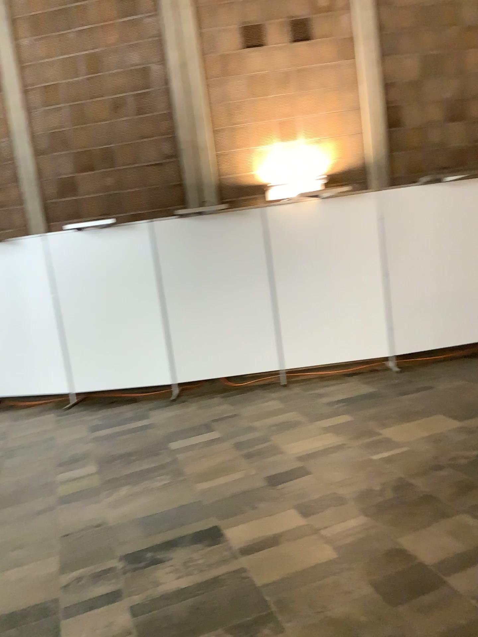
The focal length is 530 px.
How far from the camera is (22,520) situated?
3500 mm

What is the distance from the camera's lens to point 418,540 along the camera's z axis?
270 cm

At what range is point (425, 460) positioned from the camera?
356cm

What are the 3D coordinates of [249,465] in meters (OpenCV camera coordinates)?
(0.08, 1.13, 3.87)

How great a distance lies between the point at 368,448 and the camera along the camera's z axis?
3873mm

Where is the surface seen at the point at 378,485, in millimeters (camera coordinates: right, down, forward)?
(883, 1092, 3303)

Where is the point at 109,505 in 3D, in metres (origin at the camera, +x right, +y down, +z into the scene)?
(-0.86, 1.30, 3.54)

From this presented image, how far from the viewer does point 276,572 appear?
261 cm

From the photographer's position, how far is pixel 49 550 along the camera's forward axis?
310 centimetres

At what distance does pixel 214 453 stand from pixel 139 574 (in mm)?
1519

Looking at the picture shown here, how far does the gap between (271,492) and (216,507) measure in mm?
369

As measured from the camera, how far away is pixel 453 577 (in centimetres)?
240

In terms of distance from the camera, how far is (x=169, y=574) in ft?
8.85

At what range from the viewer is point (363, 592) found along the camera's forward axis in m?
2.39
